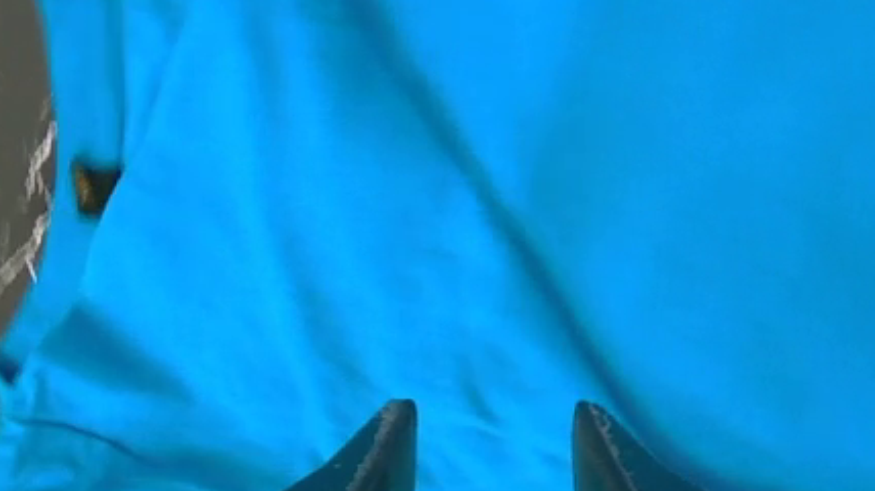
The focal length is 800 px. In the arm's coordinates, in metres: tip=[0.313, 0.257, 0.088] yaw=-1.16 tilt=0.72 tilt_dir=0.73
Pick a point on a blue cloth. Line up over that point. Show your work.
Blue cloth: pixel (726, 129)
Spot straight below the gripper: (568, 338)
Error right in the image ≈ 0.040 m
Error up in the image ≈ 0.055 m
Image right, in the arm's axes = (cos(yaw), sin(yaw)) = (cos(-1.16), sin(-1.16)) = (0.399, -0.917)
Image up, in the arm's axes = (-sin(yaw), cos(yaw)) = (0.917, 0.399)
Move = error right × image right + error up × image up = 0.040 × (0.399, -0.917) + 0.055 × (0.917, 0.399) = (0.066, -0.015) m
Target = tip + move = (0.313, 0.257) + (0.066, -0.015) = (0.379, 0.242) m
Length of the move = √(0.066² + (-0.015)²) = 0.068 m
Already lined up (within 0.02 m)? 0.068 ≥ 0.02, so no
